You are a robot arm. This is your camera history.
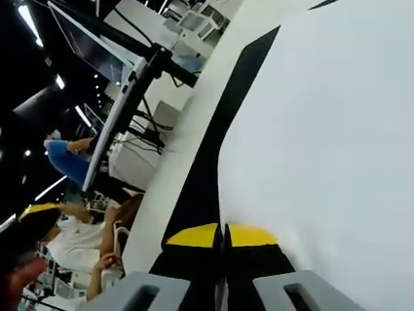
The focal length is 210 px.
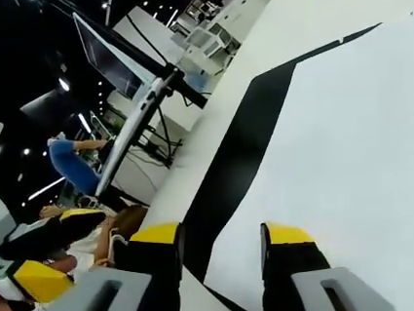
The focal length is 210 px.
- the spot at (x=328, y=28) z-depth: 0.227 m
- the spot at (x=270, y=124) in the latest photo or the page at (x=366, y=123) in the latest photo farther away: the spot at (x=270, y=124) in the latest photo
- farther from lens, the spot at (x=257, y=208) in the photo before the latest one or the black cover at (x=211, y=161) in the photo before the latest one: the black cover at (x=211, y=161) in the photo before the latest one
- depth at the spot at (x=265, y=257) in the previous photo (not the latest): 0.079 m
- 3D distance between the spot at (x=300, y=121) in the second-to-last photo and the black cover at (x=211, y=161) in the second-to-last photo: 0.116 m
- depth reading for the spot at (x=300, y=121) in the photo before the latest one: 0.133 m
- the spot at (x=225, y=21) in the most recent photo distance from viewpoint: 2.301 m
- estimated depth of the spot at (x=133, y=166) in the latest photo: 1.496 m
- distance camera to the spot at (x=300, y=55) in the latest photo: 0.261 m
